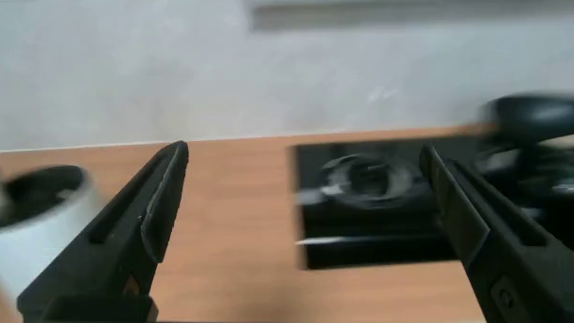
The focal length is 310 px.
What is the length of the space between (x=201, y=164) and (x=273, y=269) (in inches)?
14.81

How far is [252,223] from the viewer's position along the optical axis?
24.39 inches

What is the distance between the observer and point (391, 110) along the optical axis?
35.82 inches

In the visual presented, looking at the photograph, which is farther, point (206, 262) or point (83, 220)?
point (206, 262)

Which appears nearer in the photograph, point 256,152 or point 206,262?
point 206,262

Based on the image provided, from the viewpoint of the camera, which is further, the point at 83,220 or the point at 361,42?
the point at 361,42

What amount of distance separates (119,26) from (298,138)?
1.747 feet

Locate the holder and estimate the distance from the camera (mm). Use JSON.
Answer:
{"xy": [29, 222], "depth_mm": 350}

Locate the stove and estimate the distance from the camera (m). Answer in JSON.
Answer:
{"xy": [408, 207], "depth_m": 0.645}

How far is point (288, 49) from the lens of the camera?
0.787 m

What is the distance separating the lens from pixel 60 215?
0.377 m

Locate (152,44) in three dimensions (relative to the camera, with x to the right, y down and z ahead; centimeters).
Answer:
(-33.6, -29.4, 76.0)

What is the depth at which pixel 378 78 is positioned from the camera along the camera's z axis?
848mm

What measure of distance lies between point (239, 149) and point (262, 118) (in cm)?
11.7

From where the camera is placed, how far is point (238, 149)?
2.808ft

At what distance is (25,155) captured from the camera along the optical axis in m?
0.860

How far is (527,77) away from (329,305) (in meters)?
0.867

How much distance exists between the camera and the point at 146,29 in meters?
0.740

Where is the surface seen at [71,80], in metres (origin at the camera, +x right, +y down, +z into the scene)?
(-0.574, -0.214, 0.805)
